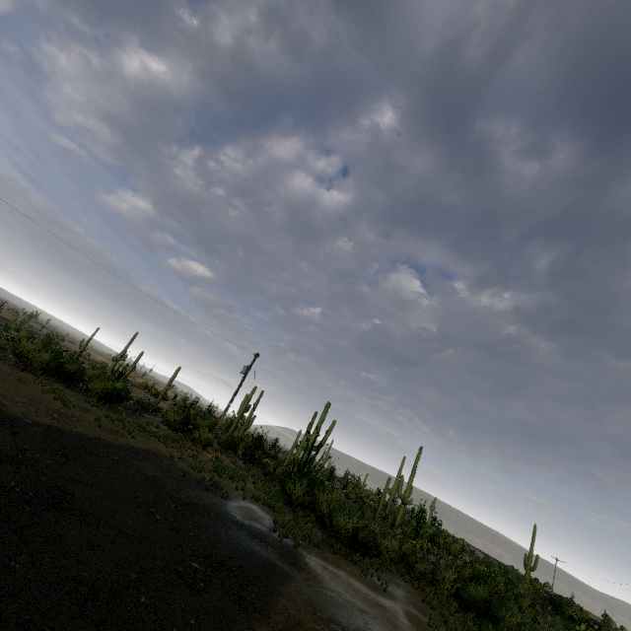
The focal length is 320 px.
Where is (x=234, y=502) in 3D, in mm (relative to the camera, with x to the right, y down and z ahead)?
(-3585, 8235, 13906)

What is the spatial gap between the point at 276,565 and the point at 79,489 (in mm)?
5766

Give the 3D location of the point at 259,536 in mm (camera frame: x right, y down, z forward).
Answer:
(-1939, 7706, 10984)

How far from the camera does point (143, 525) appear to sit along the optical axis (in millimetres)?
7277

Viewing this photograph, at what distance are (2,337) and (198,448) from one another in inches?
1240

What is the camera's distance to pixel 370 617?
9164 mm

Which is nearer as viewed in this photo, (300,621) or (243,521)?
(300,621)

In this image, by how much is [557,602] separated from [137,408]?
47622 millimetres

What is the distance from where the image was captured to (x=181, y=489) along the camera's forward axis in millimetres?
11648

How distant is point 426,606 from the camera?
13.4m

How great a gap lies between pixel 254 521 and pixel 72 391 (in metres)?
13.7

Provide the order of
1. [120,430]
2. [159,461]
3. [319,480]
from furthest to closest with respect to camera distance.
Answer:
[319,480] > [120,430] > [159,461]

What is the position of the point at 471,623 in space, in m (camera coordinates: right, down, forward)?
(6.32, 12.45, 12.75)

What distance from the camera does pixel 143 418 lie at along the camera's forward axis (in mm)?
22625

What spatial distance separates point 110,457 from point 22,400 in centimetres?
484

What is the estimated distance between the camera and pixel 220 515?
11.1 meters

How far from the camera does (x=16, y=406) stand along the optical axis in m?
11.1

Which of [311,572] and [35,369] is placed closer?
[311,572]

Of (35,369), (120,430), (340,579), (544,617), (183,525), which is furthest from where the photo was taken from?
(544,617)

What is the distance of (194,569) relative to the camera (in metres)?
6.66

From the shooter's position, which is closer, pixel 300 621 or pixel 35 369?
pixel 300 621

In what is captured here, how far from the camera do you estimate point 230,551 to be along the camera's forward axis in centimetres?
849

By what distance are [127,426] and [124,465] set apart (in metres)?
7.62
